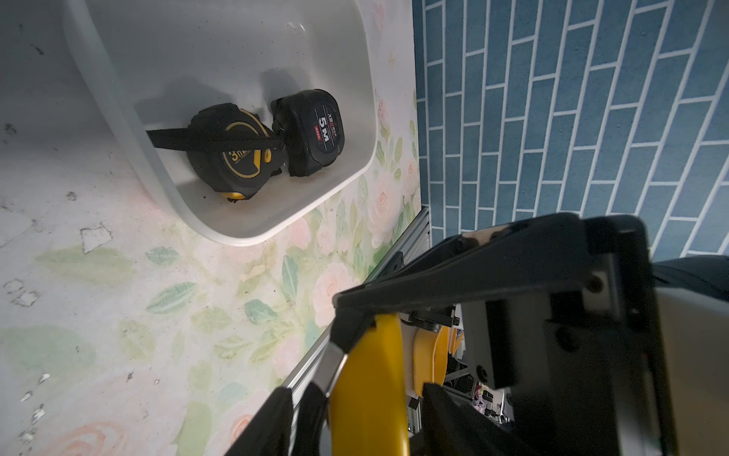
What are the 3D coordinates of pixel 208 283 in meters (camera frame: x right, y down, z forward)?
(-0.128, 0.032, 0.222)

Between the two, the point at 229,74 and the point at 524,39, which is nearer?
the point at 229,74

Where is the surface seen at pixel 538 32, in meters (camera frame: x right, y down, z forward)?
(0.327, -0.354, 0.458)

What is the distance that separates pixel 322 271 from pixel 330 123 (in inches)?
6.99

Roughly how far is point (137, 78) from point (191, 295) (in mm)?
147

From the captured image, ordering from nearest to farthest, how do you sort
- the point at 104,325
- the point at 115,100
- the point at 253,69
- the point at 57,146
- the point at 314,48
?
1. the point at 115,100
2. the point at 57,146
3. the point at 104,325
4. the point at 253,69
5. the point at 314,48

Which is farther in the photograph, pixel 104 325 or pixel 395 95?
pixel 395 95

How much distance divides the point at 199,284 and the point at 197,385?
0.084 metres

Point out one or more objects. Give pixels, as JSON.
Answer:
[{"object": "yellow case", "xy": [366, 394]}, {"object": "white storage box", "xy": [236, 233]}]

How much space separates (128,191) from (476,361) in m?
0.231

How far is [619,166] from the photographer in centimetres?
48.5

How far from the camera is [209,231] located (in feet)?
0.502

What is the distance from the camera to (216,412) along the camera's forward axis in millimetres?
244

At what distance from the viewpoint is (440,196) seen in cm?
68.4

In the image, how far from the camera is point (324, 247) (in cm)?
35.1

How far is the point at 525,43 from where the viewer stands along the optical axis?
18.60 inches

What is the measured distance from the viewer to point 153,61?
0.169m

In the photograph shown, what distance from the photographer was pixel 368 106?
0.292 metres
